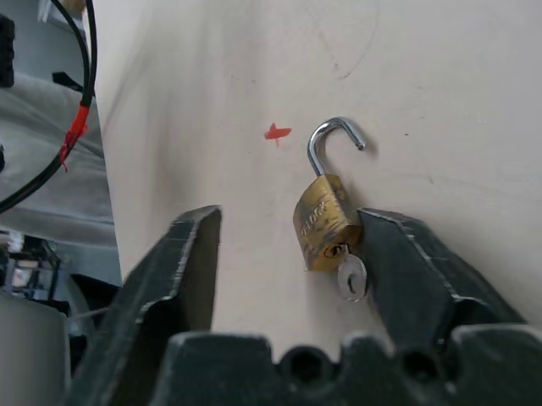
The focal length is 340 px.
proximity winner the brass padlock located at (326,222) vs the point at (279,114) ... brass padlock located at (326,222)
viewer distance to the point at (323,46) (cm) ... 13
camera range to the point at (299,84) (cm) ... 14
the brass padlock located at (326,222) → the point at (336,94) length (cm) ... 5
the point at (336,94) distance to camera (cm) ... 12
point-to-point distance the point at (129,226)–the point at (311,115) (cm) ... 17
